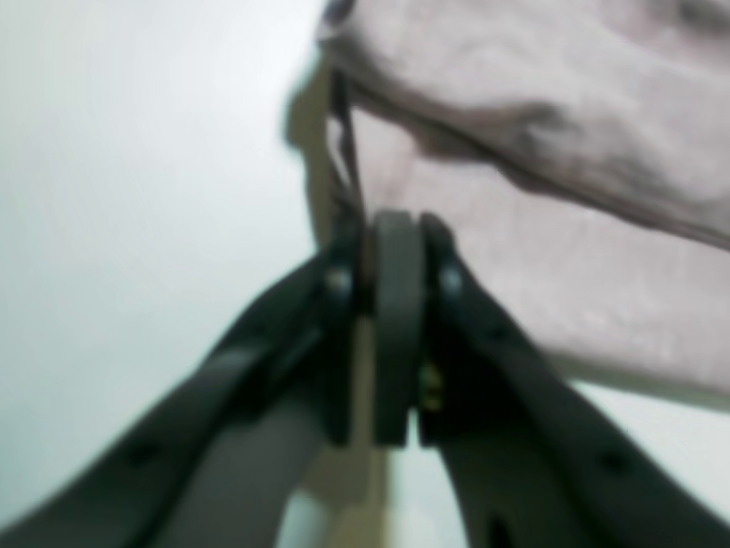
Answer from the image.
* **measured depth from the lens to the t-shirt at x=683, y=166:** 133 mm.
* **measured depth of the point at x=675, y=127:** 134 mm.
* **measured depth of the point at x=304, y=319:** 89 mm.
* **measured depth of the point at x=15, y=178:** 109 mm.
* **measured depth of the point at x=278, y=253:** 121 mm.
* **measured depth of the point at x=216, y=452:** 64 mm.
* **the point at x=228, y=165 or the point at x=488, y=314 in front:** The point at x=488, y=314.
